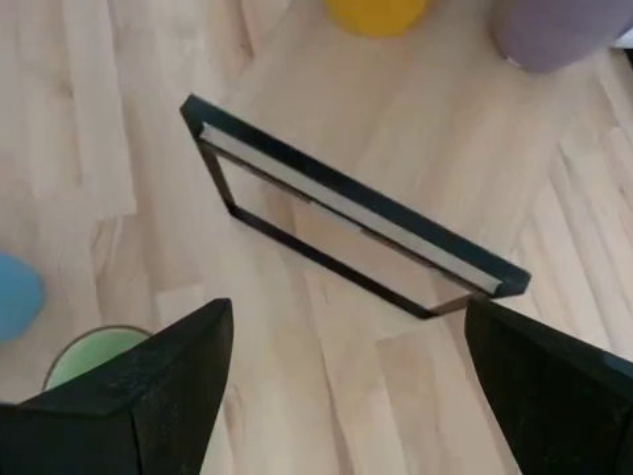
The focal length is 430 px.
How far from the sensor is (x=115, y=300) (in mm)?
378

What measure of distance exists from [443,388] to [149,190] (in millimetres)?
323

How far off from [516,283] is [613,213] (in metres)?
0.28

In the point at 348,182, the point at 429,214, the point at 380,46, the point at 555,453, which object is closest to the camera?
the point at 555,453

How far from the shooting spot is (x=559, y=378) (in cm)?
7.3

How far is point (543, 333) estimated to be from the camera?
83 mm

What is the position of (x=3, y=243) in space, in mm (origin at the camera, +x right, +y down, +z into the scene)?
(-286, 5, 386)

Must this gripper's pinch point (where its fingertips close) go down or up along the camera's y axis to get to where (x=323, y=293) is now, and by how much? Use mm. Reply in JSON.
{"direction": "down", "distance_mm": 31}

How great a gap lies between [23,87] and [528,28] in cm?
45.3

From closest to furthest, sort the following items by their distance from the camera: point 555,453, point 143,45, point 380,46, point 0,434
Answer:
point 0,434 < point 555,453 < point 380,46 < point 143,45

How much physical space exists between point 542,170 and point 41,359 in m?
0.41

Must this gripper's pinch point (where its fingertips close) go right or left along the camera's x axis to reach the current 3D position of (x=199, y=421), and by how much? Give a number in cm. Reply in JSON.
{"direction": "left", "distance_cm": 3.3}

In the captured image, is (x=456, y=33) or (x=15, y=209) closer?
(x=456, y=33)

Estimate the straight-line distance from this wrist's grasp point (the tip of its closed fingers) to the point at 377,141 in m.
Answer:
0.17

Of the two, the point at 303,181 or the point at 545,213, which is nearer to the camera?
the point at 303,181

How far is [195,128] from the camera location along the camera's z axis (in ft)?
0.80

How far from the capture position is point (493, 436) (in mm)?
366

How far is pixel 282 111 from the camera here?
26.3 cm

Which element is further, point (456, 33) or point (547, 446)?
point (456, 33)

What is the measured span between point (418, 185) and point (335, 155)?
53 millimetres

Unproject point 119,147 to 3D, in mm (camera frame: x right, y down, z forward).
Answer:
(-191, -88, 413)

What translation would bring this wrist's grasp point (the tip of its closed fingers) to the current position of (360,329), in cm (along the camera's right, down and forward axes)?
(2.9, 6.3, 27.2)

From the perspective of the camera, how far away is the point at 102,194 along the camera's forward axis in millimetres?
401

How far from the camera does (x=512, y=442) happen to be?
8.8cm

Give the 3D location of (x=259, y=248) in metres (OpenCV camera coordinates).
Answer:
(-0.053, 0.010, 0.395)

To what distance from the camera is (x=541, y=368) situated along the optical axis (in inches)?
3.06

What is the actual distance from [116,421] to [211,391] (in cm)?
3.6
